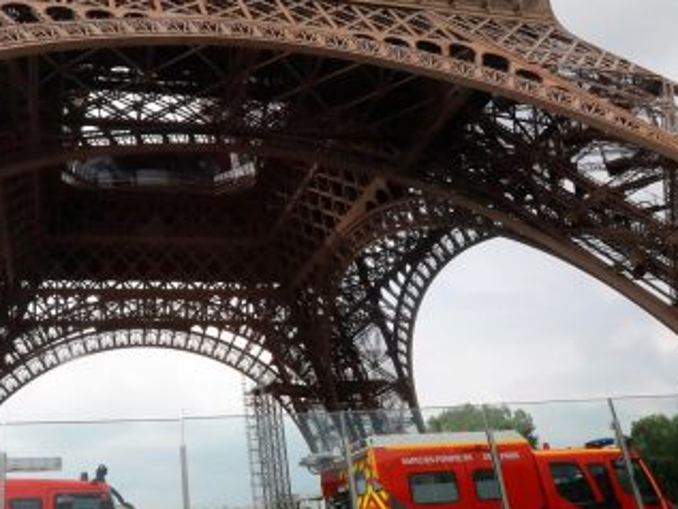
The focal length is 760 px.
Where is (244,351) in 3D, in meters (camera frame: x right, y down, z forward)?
(-4.53, 4.59, 35.78)

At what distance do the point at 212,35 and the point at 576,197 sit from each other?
9392 millimetres

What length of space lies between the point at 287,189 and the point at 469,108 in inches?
436

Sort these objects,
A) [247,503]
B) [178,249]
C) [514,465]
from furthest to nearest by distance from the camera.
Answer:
[178,249] > [514,465] > [247,503]

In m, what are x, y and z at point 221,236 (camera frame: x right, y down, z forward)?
(-4.89, -0.76, 30.86)

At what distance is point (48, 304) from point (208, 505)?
24.3m

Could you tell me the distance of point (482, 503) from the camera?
903 cm

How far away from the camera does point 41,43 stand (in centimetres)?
1202

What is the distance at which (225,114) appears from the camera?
18709mm

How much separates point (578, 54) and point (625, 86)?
1.43 metres

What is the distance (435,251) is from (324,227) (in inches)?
173

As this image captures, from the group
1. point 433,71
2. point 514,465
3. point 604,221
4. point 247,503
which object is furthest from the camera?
point 604,221

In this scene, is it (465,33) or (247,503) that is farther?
(465,33)

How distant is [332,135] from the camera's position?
64.5ft

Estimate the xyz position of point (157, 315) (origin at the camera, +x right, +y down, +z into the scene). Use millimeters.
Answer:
(-7996, 2679, 32517)

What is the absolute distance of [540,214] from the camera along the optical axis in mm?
19196

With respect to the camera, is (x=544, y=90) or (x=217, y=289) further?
(x=217, y=289)

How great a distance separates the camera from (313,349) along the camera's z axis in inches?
1288

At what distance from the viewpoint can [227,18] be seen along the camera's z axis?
1508cm

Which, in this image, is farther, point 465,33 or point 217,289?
point 217,289

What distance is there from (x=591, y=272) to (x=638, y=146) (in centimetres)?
345

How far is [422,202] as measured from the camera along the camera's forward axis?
75.9 ft

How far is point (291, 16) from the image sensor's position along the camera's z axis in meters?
16.3
